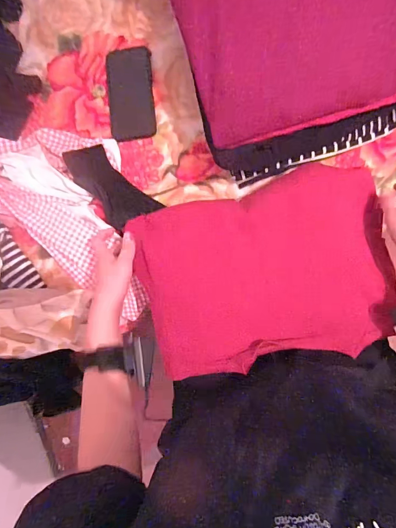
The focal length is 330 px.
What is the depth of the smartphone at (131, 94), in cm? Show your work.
Edge pixels: (126, 48), (134, 140)
Actual size across the view ≈ 16.2 cm
Size in pixels = √((134 − 126)² + (140 − 48)²) = 92 px
Depth = focal length × actual size / size in pixels = 330 × 16.2 / 92 = 58.1 cm
